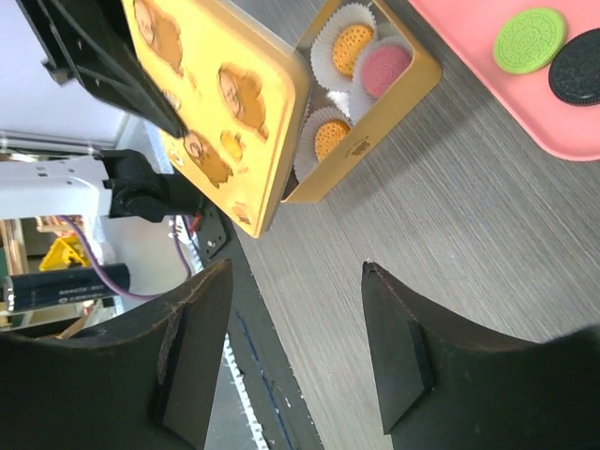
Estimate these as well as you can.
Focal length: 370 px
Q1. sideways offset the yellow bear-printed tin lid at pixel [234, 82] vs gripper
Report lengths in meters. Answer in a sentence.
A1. Seen from the wrist camera, the yellow bear-printed tin lid at pixel [234, 82] is offset from the fingertips by 0.031 meters left.

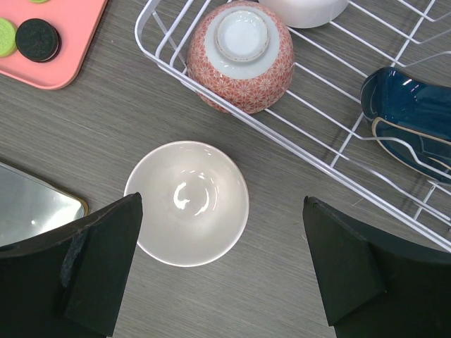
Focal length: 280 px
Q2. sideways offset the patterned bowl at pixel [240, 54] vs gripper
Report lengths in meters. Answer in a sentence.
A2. Seen from the wrist camera, the patterned bowl at pixel [240, 54] is offset from the fingertips by 0.015 meters right.

